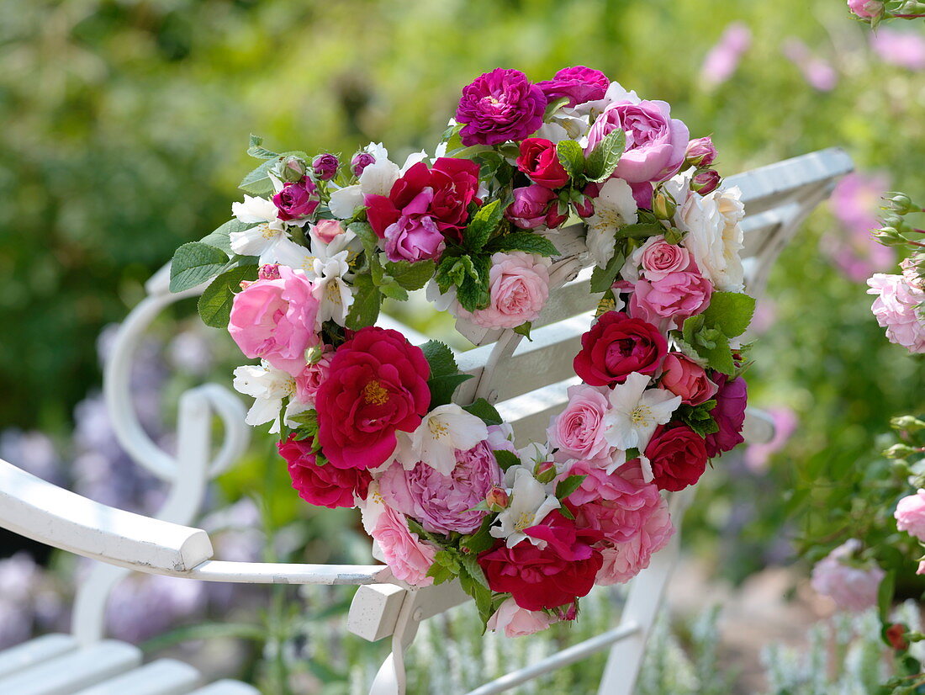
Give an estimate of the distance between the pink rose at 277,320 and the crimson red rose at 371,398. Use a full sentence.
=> The vector from the pink rose at 277,320 to the crimson red rose at 371,398 has a length of 3.0 inches.
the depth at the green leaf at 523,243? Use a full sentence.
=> The depth of the green leaf at 523,243 is 37.8 inches.
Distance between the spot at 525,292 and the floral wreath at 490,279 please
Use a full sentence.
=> The 3D distance between the spot at 525,292 and the floral wreath at 490,279 comes to 0.9 inches.
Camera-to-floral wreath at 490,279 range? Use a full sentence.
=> The floral wreath at 490,279 has a depth from the camera of 37.3 inches.
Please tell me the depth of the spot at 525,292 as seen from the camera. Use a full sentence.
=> In this image, the depth of the spot at 525,292 is roughly 37.3 inches.
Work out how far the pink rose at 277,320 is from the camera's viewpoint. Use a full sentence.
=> The range from the camera to the pink rose at 277,320 is 36.7 inches.
